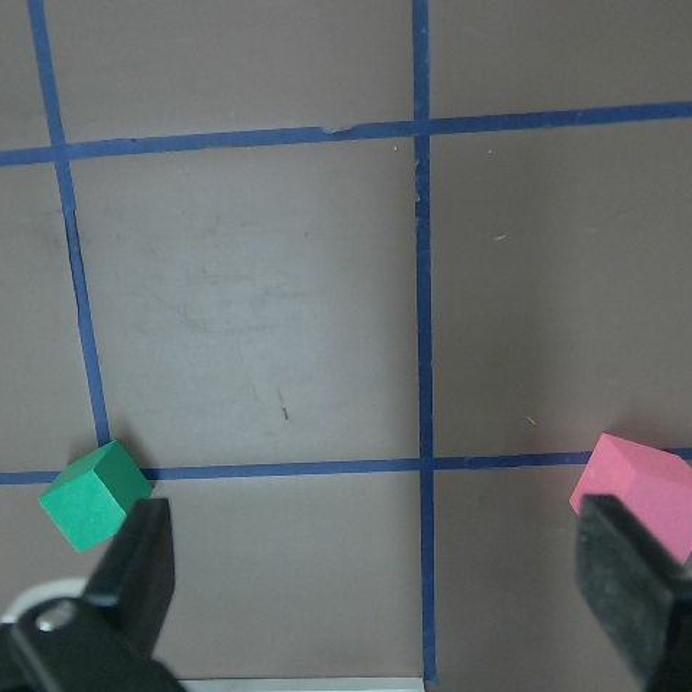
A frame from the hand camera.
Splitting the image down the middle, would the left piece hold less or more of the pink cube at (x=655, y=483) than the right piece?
less
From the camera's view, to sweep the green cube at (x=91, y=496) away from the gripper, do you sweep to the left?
yes
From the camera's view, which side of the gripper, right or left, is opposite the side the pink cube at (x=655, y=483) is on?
left
